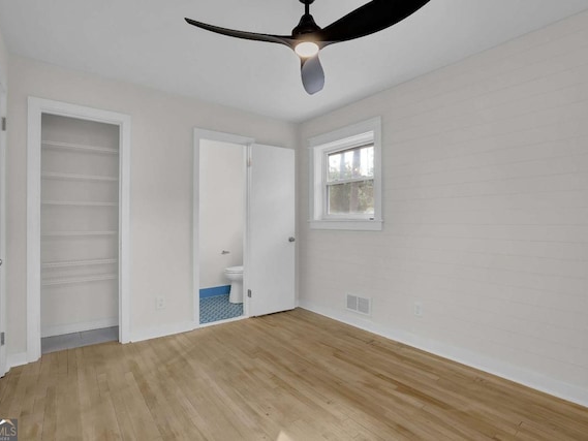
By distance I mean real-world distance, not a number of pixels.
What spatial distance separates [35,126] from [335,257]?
321 centimetres

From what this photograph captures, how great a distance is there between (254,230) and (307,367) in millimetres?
1753

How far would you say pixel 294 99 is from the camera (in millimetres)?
3579

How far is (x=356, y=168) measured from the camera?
383cm

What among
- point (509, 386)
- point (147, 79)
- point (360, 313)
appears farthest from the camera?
point (360, 313)

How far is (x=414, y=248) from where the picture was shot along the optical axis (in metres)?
3.10

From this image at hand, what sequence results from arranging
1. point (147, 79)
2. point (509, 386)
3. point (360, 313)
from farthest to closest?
1. point (360, 313)
2. point (147, 79)
3. point (509, 386)

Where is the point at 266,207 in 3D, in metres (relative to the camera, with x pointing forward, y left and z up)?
(4.01, 0.35, 0.17)

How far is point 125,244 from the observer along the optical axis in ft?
10.0

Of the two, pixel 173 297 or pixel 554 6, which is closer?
pixel 554 6

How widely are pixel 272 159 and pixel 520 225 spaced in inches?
105

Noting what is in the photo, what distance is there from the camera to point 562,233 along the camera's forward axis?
2.26 m

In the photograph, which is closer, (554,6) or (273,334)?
(554,6)

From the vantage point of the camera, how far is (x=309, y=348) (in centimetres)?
302

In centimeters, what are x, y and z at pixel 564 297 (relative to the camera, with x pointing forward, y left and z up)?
(225, -182, -52)

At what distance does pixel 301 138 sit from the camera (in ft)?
14.6

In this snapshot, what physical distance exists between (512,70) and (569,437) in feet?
7.90

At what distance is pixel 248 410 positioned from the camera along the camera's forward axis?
6.67ft

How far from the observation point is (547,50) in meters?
2.32

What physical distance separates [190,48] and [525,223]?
284 centimetres

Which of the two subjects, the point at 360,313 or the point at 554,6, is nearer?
the point at 554,6

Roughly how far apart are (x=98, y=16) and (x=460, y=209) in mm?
3050

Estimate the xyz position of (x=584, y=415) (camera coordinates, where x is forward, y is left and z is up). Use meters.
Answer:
(2.05, -1.77, -1.20)
